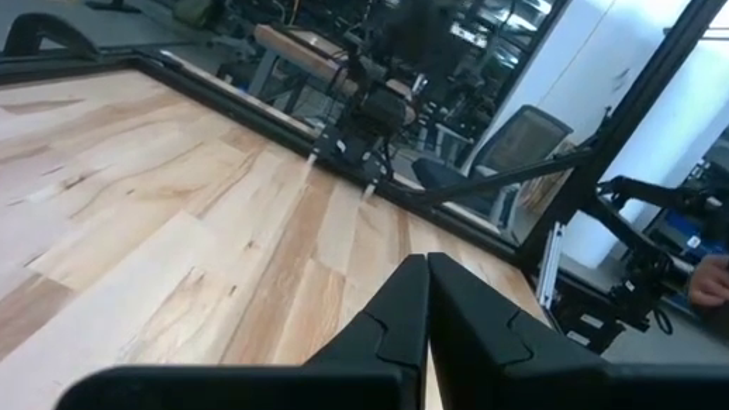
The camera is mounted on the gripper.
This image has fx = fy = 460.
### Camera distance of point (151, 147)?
I'd say 52.2 cm.

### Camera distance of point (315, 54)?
I'd say 208.0 cm.

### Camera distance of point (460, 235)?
I'd say 79.2 cm.

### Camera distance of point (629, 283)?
I'd say 81.8 cm.

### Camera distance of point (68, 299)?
I'd say 29.8 cm.

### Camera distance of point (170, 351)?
I'd say 30.1 cm.

